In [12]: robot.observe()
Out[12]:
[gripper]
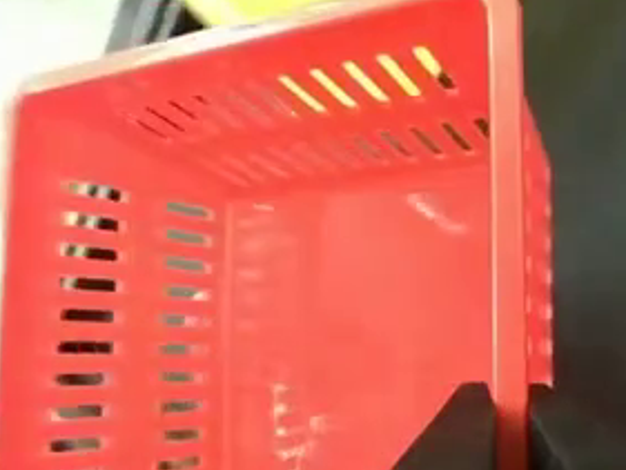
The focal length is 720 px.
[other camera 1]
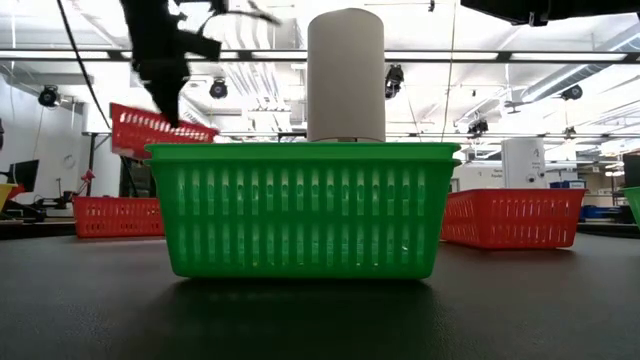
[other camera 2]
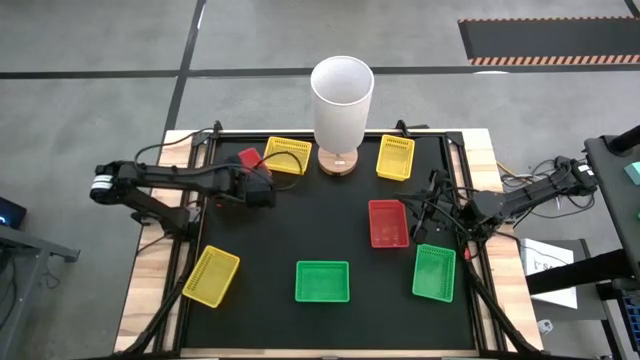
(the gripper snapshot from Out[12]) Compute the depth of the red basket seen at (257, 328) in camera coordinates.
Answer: 192mm
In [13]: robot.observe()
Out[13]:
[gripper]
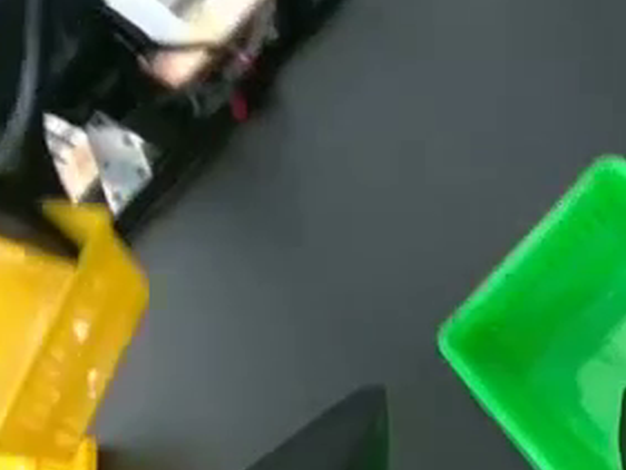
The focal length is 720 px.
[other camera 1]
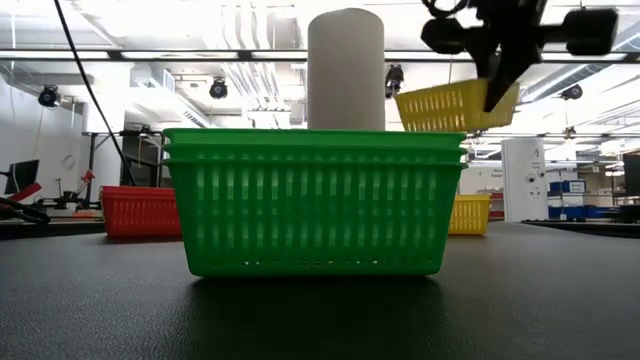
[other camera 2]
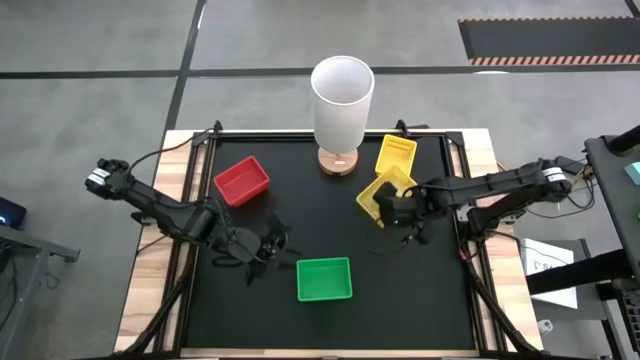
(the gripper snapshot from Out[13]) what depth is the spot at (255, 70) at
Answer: 624mm
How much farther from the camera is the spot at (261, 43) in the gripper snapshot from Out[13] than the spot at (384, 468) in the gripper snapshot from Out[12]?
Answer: 451mm
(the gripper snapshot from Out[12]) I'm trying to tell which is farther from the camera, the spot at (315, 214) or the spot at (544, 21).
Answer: the spot at (544, 21)
